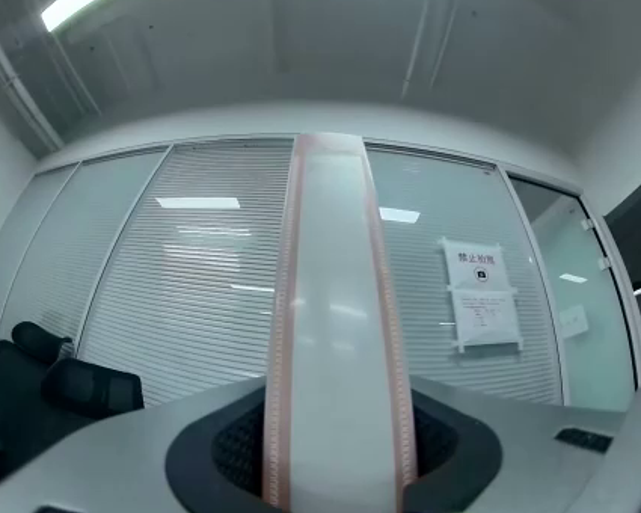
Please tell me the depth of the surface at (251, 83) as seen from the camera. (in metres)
About 1.677 metres

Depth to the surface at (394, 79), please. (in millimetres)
About 1491 millimetres

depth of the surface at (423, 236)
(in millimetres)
About 956 millimetres

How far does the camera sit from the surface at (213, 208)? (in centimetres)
About 103.5 centimetres

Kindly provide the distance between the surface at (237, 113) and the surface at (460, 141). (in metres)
About 1.574 metres

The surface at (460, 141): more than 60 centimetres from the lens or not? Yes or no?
Yes

